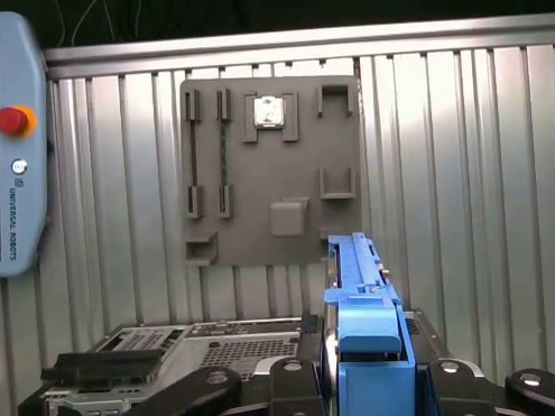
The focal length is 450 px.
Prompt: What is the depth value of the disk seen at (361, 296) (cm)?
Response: about 14.0 centimeters

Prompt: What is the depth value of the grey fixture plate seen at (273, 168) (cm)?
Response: about 51.4 centimeters

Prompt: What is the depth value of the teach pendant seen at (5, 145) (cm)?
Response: about 48.7 centimeters

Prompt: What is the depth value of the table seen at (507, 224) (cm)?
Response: about 52.3 centimeters

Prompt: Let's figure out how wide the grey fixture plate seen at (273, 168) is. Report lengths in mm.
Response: about 204 millimeters

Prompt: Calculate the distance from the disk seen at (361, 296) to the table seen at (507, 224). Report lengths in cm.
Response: about 43.4 centimeters

